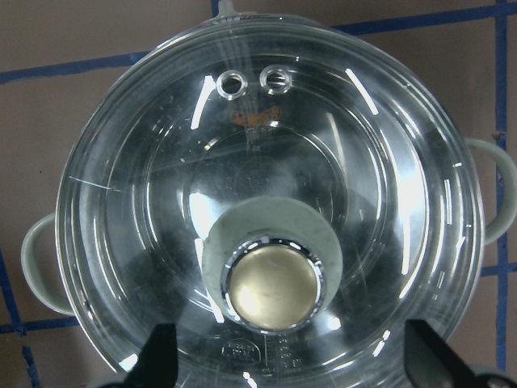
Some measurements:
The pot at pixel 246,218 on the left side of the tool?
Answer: yes
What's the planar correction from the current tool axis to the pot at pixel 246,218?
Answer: It's 1.8 cm to the left and 4.7 cm up in the gripper's frame.
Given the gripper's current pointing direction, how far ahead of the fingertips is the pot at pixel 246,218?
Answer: Something like 1.4 cm.
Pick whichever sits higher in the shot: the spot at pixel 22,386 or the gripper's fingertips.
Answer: The gripper's fingertips are higher in the shot.
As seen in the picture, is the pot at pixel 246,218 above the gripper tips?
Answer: Yes.
